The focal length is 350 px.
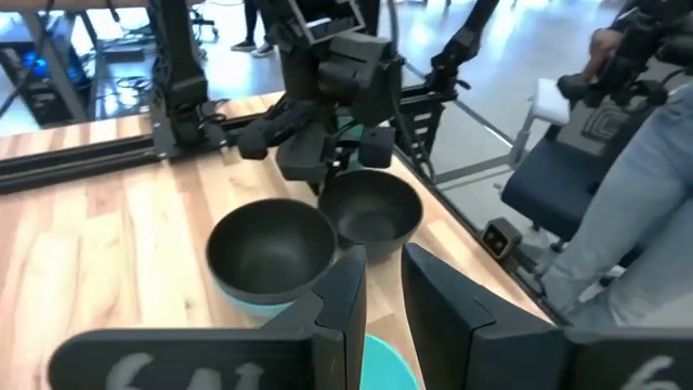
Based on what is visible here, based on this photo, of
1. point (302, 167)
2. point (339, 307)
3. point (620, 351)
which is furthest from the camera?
point (302, 167)

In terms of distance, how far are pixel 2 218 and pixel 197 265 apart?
0.32m

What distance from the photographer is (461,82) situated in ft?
2.98

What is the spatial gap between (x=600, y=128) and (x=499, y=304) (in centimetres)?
148.3

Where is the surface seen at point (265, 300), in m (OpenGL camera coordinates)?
(-0.079, -0.096, -0.329)

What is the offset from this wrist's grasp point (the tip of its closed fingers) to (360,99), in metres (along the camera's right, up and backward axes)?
(-0.001, 0.108, -0.203)

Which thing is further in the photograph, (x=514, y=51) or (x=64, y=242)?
(x=514, y=51)

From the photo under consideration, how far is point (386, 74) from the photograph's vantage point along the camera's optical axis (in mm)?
316

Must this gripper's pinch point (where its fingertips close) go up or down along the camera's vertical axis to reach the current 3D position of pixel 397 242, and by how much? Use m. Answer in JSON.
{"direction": "down", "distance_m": 0.036}

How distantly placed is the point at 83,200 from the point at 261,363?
2.234ft

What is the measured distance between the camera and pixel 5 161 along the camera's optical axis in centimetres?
59.8

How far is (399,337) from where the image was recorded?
433 mm

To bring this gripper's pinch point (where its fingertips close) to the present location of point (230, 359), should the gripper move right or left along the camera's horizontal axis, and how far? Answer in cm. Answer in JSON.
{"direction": "left", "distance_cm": 2.2}

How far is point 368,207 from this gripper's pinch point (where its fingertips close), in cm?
43.3

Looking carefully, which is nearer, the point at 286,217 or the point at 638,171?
the point at 286,217

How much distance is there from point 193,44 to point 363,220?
1.289 feet

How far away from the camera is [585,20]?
4.49m

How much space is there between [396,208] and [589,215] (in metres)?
0.76

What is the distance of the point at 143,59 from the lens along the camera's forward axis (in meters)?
2.40

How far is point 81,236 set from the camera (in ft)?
1.69

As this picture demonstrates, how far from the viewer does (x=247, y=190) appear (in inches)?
24.06

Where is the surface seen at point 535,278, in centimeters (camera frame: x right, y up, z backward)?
(26.3, -11.4, -49.5)

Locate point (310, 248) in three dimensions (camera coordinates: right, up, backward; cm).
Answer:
(-5.0, -6.2, -43.9)

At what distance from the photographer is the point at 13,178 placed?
575 mm

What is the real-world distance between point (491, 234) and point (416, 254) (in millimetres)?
470

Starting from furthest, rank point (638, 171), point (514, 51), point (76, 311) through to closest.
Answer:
point (514, 51)
point (638, 171)
point (76, 311)
